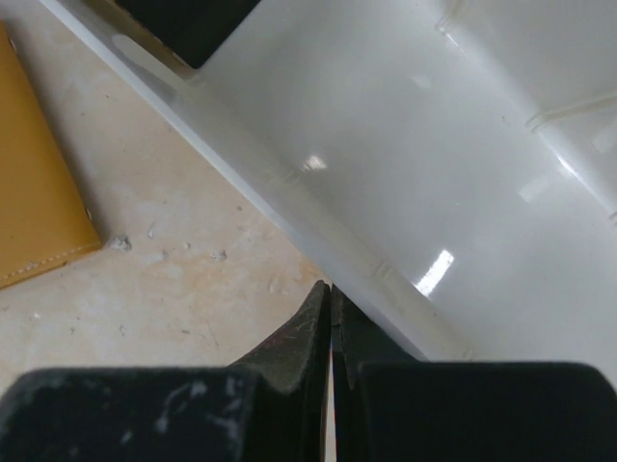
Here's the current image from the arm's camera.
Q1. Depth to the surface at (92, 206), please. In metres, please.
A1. 0.19 metres

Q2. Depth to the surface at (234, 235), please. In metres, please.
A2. 0.18 metres

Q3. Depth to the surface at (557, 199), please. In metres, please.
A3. 0.17 metres

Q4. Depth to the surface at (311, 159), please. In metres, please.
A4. 0.18 metres

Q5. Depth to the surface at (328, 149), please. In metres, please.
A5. 0.17 metres

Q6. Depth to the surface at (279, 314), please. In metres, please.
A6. 0.19 metres

